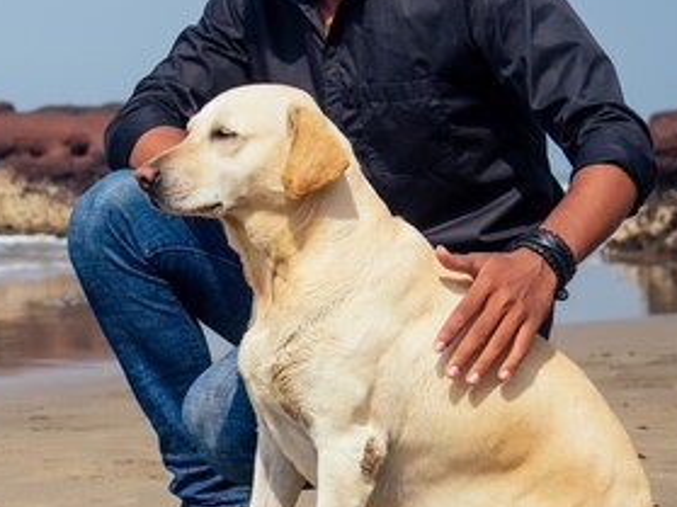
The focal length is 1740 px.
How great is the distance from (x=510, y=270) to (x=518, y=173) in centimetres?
68

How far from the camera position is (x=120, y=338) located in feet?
15.1

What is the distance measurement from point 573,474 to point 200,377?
1120 mm

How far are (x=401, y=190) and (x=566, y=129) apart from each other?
0.49 meters

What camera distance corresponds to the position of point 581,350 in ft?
35.7

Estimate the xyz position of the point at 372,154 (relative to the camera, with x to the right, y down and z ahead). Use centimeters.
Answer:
(8, -24, 424)

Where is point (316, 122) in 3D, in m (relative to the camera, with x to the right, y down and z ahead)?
(-0.05, -0.27, 3.63)

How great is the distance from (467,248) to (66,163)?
28067 mm

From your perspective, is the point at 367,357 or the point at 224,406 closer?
the point at 367,357

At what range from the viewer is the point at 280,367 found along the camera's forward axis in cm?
358

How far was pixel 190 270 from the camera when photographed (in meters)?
4.50

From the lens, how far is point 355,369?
11.7ft

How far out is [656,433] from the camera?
23.6 ft

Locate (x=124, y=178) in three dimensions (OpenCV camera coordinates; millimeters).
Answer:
(-554, -195, 4499)

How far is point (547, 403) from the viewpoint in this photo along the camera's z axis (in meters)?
3.71

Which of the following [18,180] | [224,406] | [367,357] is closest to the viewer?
[367,357]

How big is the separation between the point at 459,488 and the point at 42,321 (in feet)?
34.9

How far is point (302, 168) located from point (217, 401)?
0.89 meters

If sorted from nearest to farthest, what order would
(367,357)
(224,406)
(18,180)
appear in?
(367,357) < (224,406) < (18,180)

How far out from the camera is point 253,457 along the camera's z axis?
14.0 ft

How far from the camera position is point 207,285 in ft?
14.9

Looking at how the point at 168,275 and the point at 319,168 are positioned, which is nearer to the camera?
the point at 319,168

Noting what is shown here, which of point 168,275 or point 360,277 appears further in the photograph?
point 168,275
